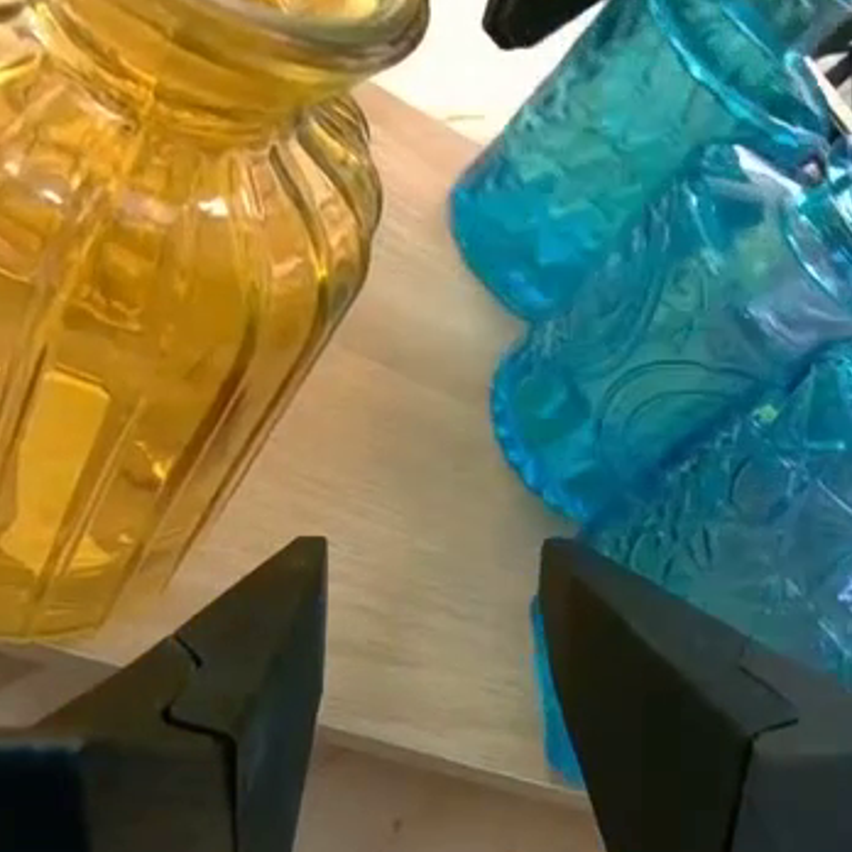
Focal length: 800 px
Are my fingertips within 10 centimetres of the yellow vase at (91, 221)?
yes
